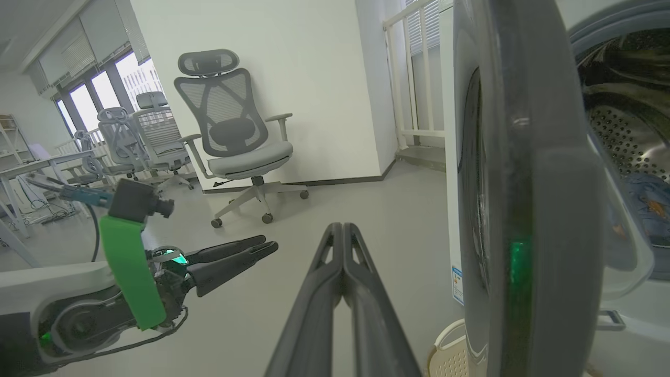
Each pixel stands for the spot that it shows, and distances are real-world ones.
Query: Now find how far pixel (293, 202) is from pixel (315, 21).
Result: From pixel (315, 21) to pixel (293, 202) it is 48.0 in.
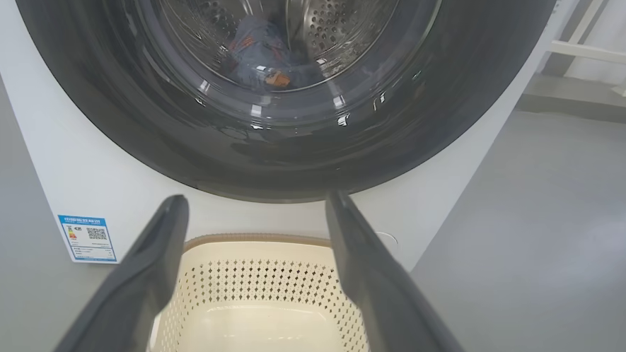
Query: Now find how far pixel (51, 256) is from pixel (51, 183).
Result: From pixel (51, 183) to pixel (51, 256) it is 8.4 in.
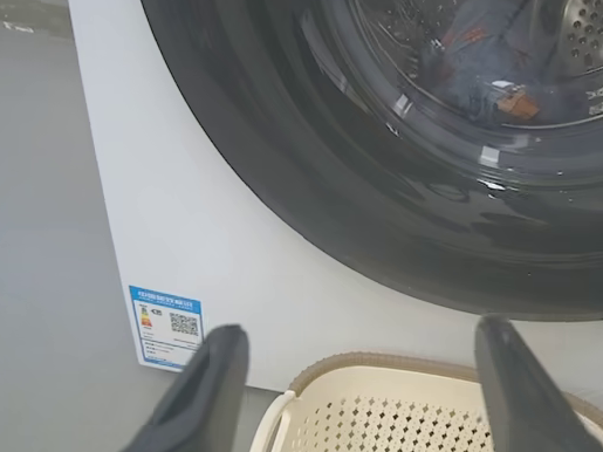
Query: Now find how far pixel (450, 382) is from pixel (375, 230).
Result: From pixel (375, 230) to pixel (450, 382) it is 6.8 in.
